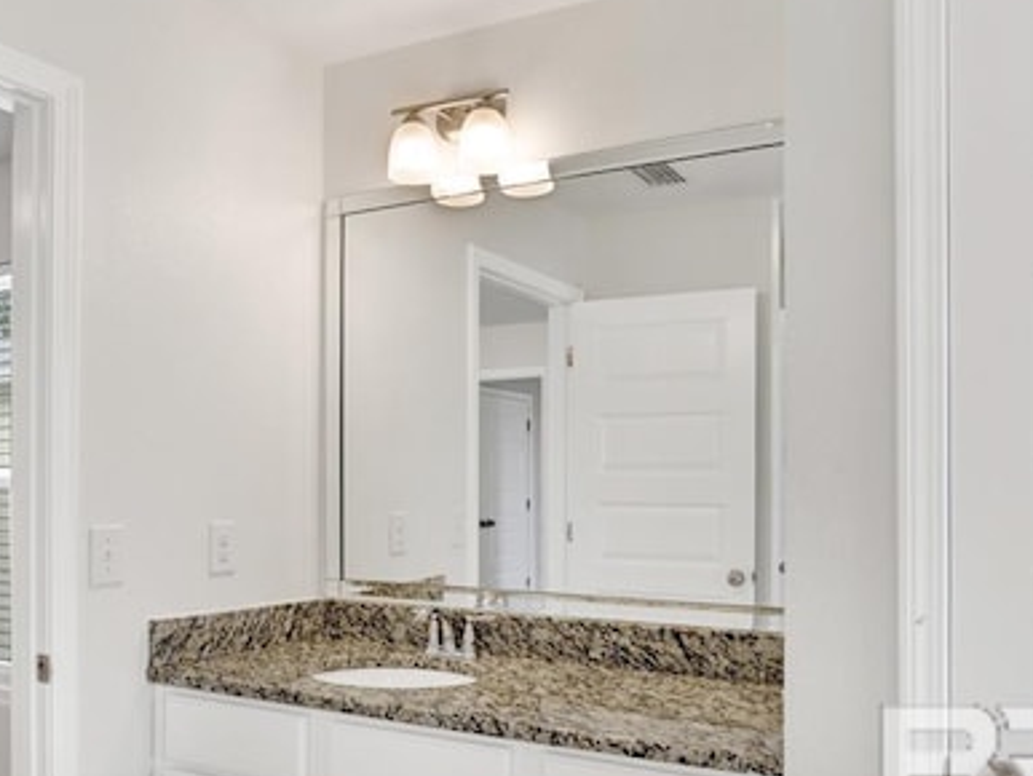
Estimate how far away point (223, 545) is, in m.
2.32
